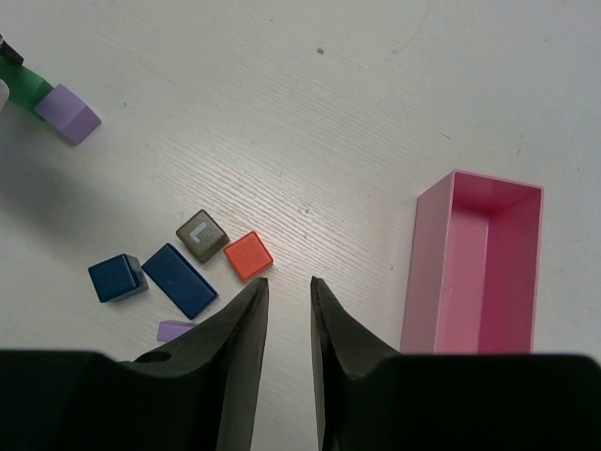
Which is closer to the hand's fingertips, the pink tray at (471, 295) or the blue cube at (118, 278)?
=> the blue cube
